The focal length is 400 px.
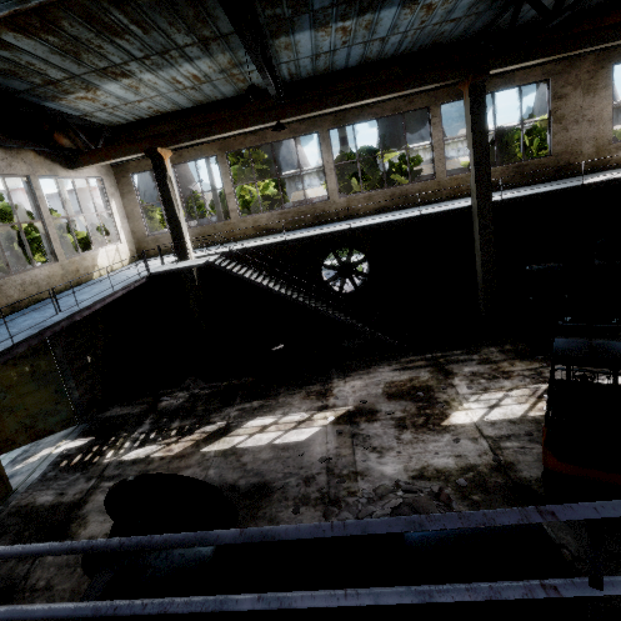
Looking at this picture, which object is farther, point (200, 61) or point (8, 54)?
point (200, 61)

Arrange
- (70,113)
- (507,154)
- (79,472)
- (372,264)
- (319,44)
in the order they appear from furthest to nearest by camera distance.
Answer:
(507,154)
(372,264)
(70,113)
(319,44)
(79,472)

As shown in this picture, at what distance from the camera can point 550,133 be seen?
49.6ft

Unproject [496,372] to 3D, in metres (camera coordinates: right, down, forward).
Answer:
(4.87, 1.63, 11.16)

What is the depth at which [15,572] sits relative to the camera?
7081mm

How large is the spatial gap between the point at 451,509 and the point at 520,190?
467 inches

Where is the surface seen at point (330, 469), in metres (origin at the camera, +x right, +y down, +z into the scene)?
(0.38, 3.29, 8.53)

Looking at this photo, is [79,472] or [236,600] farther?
[79,472]

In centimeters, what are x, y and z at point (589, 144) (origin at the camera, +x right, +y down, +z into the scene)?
(997, -603, 1517)

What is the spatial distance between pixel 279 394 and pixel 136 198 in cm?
1039

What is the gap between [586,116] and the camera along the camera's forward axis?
1489cm

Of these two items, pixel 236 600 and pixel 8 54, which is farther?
pixel 8 54

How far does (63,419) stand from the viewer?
11.8 metres

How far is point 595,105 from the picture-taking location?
1478cm

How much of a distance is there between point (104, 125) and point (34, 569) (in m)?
14.3

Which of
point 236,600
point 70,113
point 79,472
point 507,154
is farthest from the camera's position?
point 507,154

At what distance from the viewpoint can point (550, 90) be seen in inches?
578

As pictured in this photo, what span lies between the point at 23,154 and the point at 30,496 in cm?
926

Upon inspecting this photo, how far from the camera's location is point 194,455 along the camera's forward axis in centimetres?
968

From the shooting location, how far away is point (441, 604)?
3.94 m

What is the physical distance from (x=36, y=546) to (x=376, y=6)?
12316mm

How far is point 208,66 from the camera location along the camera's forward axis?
443 inches

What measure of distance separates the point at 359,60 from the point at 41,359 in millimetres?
14282
